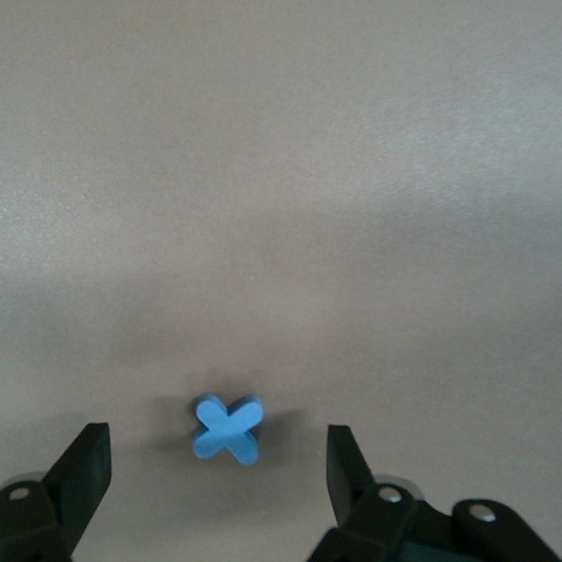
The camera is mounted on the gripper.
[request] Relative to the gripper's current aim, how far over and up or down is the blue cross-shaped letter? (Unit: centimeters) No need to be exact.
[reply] Right by 0 cm, up by 1 cm
